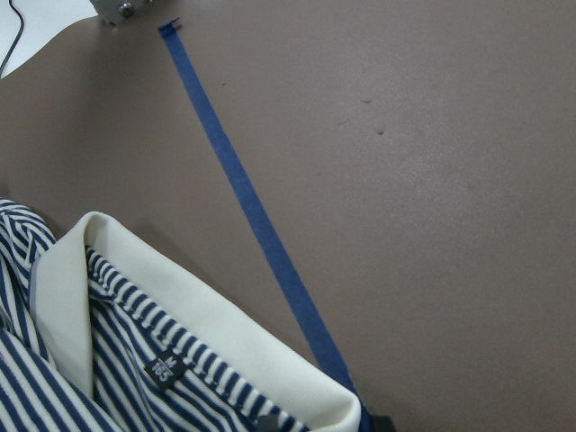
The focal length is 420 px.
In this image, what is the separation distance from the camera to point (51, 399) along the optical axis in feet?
0.563

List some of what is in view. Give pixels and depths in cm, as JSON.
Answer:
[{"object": "collar", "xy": [225, 342], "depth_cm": 17.4}]

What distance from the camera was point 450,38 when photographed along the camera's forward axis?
0.221 meters

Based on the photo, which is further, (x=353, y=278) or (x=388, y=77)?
(x=388, y=77)

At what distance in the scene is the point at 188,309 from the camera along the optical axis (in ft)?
0.604

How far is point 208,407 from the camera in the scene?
6.52 inches

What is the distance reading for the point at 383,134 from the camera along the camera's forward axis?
0.208 meters

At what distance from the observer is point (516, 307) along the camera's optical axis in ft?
0.528

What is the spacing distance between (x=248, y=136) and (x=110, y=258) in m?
0.096

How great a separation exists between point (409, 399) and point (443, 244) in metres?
0.064

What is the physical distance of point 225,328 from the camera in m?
0.177

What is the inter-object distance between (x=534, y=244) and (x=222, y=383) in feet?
0.450

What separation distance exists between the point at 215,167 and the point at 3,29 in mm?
533

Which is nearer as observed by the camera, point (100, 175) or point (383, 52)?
point (383, 52)

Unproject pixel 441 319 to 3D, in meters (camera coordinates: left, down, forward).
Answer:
(-0.061, 0.042, 0.166)

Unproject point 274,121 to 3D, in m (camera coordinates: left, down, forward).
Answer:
(0.008, -0.052, 0.231)

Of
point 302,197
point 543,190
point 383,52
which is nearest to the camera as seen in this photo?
point 543,190

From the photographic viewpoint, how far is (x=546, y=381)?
0.487 ft
